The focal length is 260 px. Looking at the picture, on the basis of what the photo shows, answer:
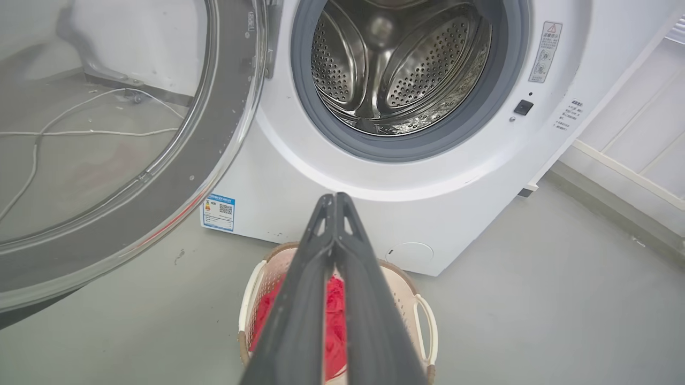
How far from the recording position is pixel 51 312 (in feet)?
1.407

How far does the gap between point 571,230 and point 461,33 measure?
3.462 feet

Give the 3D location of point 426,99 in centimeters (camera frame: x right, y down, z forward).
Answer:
(24.7, -24.5, 75.1)

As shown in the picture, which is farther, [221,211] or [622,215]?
[622,215]

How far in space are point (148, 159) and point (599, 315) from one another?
123.8cm

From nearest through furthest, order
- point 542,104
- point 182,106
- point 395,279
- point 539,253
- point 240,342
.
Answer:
point 182,106 → point 240,342 → point 542,104 → point 395,279 → point 539,253

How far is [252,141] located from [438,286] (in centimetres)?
60.4

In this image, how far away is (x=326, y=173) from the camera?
0.513m

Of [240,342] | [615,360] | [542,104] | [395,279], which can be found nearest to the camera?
[240,342]

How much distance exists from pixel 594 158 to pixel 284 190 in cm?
192.4

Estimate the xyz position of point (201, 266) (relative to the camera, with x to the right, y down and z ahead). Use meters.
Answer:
(-0.305, 0.179, 0.570)

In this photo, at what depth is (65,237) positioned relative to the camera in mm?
217

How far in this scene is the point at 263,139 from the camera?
1.487 feet

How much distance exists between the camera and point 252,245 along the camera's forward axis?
0.640 meters

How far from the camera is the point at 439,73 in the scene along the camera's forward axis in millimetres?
731

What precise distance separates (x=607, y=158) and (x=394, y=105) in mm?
1562

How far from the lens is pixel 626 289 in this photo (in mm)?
927

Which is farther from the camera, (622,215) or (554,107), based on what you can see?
(622,215)

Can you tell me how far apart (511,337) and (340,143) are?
0.666 meters

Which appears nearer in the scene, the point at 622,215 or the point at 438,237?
the point at 438,237

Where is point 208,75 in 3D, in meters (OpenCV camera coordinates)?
(-0.136, -0.112, 0.268)

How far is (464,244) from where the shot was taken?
23.64 inches

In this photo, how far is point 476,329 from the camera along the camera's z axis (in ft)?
2.114
